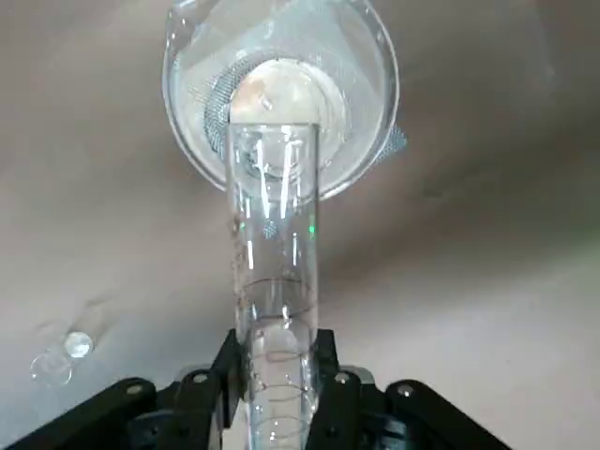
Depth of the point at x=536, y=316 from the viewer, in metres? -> 0.448 m
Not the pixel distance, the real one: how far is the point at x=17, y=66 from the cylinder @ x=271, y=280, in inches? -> 15.3 in
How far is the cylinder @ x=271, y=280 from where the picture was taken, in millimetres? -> 131 mm
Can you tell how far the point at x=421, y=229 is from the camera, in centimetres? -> 41.5 cm
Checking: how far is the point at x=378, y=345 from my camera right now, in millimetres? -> 438 mm
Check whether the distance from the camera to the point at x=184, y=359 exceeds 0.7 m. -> no
